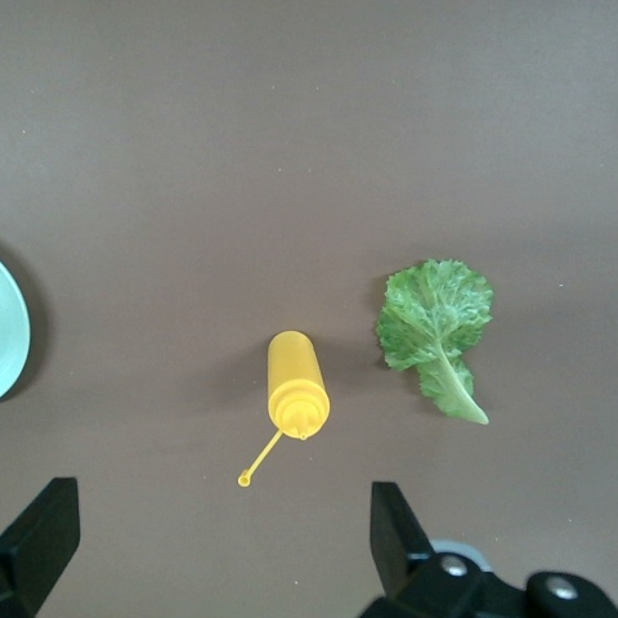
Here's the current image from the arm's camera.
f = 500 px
TCP delta to the green lettuce leaf at 434,316 (inches; use signs: + is left and up and forward)	[-7.2, 0.7, 12.9]
fingertips to the yellow squeeze bottle at 298,398 along approach axis (inches)	8.3
side offset the yellow squeeze bottle at 298,398 (inches; positive means left)	-1.6
